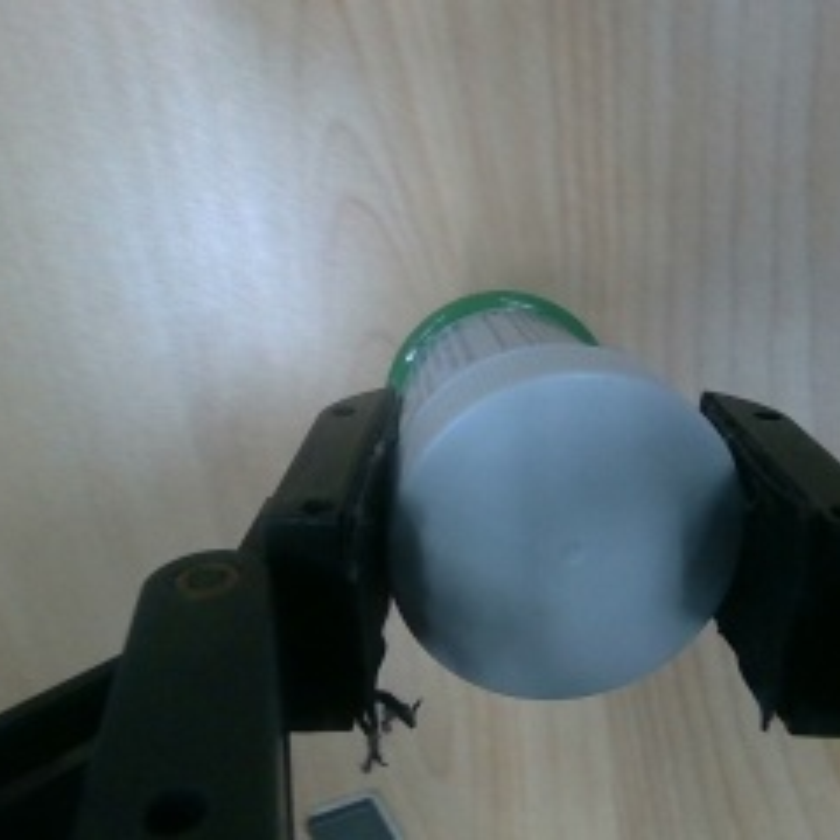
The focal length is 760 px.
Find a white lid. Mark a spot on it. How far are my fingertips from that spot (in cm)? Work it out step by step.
Where the fingertips would meet: at (531, 463), depth: about 11.2 cm
White lid: at (568, 491), depth: about 8.0 cm
Ahead = object depth - fingertip depth = 8.0 - 11.2 = -3.2 cm
Right of the fingertips: about 0.1 cm
Down from the fingertips: about 0.1 cm
Distance = sqrt(ahead^2 + right^2 + down^2) = sqrt((-3.2)^2 + 0.1^2 + 0.1^2) = 3.2 cm
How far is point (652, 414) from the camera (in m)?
0.08
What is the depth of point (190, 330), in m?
0.17
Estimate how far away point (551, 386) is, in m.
0.08
